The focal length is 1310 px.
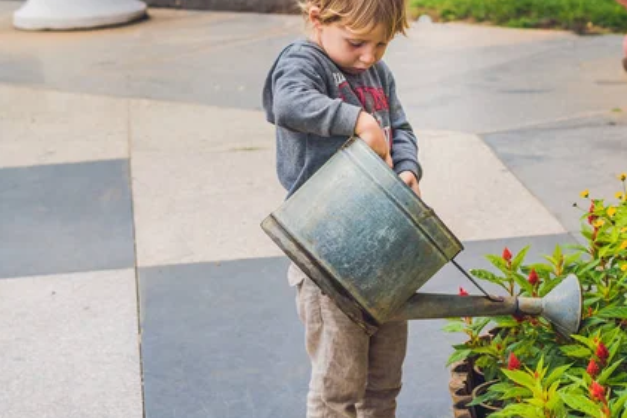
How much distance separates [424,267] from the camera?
246cm

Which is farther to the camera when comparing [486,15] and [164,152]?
[486,15]

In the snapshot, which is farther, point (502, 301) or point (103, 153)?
point (103, 153)

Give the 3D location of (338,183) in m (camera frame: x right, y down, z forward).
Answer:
(0.05, -0.05, 2.45)

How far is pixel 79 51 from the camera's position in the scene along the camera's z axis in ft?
26.3

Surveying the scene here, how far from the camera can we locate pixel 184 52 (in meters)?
7.87

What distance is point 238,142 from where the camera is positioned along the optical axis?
5.87 meters

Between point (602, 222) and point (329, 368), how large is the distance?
0.75 metres

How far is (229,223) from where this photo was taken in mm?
4812

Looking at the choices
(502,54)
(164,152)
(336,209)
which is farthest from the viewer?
(502,54)

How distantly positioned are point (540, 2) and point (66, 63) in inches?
126

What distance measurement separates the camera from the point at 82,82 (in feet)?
23.5

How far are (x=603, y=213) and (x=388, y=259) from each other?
74 cm

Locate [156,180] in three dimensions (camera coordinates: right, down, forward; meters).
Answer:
(-0.64, -0.12, 5.36)

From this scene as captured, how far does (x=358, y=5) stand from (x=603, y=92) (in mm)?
4119

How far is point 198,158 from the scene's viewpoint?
5.66 metres

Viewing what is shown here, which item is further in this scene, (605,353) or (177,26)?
(177,26)

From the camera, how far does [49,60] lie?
25.5ft

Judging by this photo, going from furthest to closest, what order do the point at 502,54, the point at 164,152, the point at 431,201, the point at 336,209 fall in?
1. the point at 502,54
2. the point at 164,152
3. the point at 431,201
4. the point at 336,209

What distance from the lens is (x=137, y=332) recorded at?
389 cm

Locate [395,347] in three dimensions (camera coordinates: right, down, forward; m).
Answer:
(0.18, 0.30, 2.85)

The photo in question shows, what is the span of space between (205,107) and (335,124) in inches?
160

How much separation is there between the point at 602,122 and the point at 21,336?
3.02 metres
